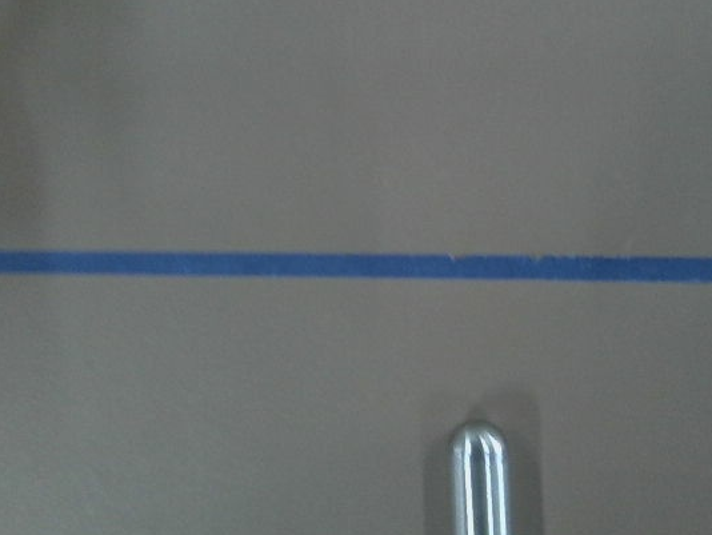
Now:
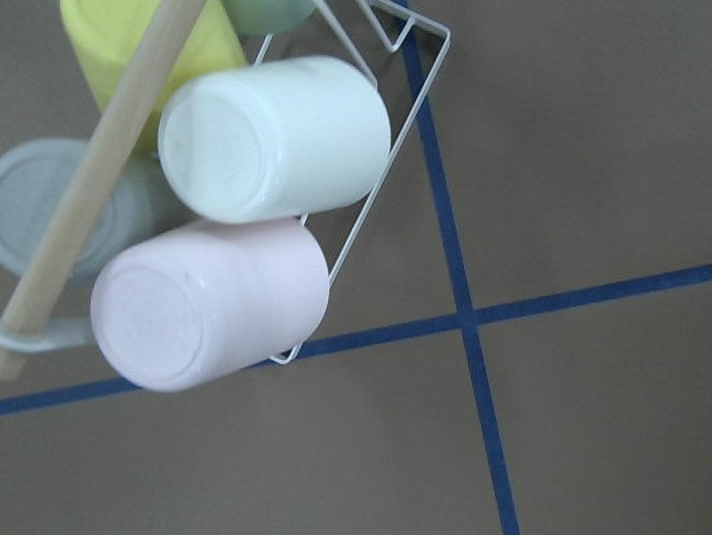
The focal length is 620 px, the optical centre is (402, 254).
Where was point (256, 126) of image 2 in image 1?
out of view
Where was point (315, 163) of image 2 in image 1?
out of view
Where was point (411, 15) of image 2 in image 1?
out of view
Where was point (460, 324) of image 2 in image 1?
out of view
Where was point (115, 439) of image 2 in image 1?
out of view
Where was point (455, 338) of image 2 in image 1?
out of view
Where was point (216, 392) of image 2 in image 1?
out of view
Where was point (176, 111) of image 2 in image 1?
out of view
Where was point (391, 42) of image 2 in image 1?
out of view
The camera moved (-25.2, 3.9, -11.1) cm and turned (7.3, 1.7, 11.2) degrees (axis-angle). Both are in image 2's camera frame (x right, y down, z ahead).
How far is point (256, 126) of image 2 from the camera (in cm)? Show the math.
Match in image 1: out of view, so can't triangulate
Depth ≈ 22.5 cm
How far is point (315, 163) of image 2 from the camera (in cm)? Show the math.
Match in image 1: out of view, so can't triangulate
Depth ≈ 24.5 cm
